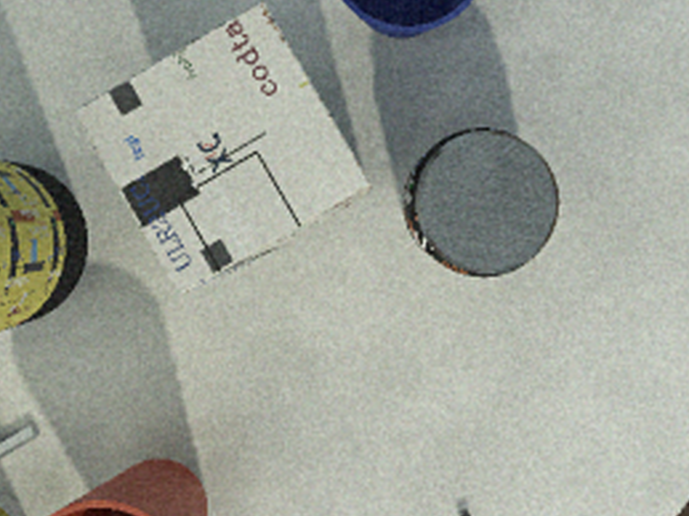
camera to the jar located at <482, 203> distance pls 41.9 centimetres.
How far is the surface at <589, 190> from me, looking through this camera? 51.0 centimetres.
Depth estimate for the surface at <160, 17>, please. 51.1 centimetres.
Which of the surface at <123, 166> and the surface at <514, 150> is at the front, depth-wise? The surface at <123, 166>.
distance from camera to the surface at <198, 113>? 32.6 centimetres.
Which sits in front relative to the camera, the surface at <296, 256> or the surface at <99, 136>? The surface at <99, 136>.
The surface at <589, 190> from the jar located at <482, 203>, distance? 11.7 centimetres.
